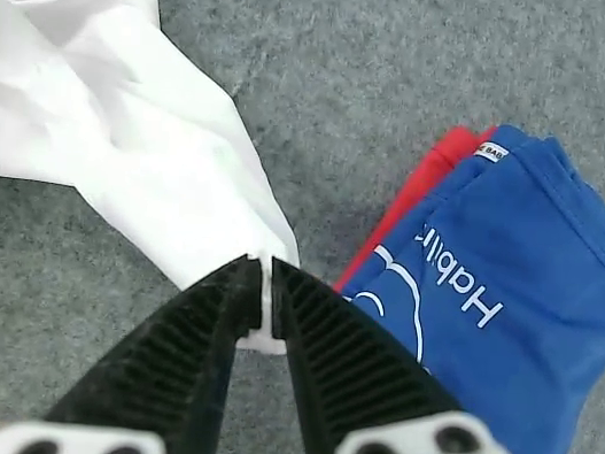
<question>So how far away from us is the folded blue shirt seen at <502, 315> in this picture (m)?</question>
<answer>0.323 m</answer>
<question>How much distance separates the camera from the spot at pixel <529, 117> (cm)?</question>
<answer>37.8 cm</answer>
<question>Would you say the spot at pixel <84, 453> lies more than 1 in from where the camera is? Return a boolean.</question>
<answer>True</answer>
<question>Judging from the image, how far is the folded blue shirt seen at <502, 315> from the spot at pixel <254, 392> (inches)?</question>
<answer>6.3 in</answer>
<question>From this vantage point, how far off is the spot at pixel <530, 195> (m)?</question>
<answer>0.310 m</answer>
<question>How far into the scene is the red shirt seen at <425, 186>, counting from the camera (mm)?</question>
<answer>330 mm</answer>
